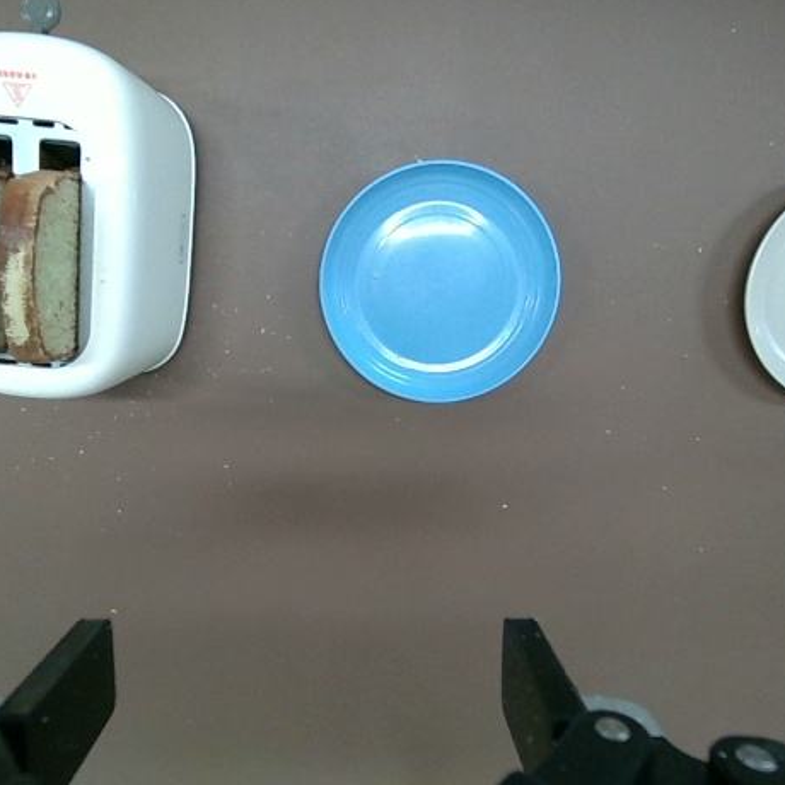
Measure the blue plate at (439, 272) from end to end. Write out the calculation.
Physical size ≈ 19.8 cm
Edge pixels: (319, 281), (560, 281)
Size in the image = 560 - 319 = 241 px
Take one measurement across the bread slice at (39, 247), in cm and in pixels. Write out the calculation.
Physical size ≈ 10.3 cm
Edge pixels: (39, 171), (39, 362)
Size in the image = 362 - 171 = 191 px
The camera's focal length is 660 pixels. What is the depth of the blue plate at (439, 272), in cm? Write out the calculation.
Distance = focal length * physical size / size in the image = 660 * 19.8 / 241 = 54.2 cm
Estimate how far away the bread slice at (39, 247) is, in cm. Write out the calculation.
Distance = focal length * physical size / size in the image = 660 * 10.3 / 191 = 35.6 cm
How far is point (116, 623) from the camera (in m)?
0.626
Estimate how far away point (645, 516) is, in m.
0.607
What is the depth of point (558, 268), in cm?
53.6
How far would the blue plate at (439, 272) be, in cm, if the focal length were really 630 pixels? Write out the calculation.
Distance = focal length * physical size / size in the image = 630 * 19.8 / 241 = 51.8 cm
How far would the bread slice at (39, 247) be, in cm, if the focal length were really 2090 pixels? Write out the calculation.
Distance = focal length * physical size / size in the image = 2090 * 10.3 / 191 = 112.7 cm
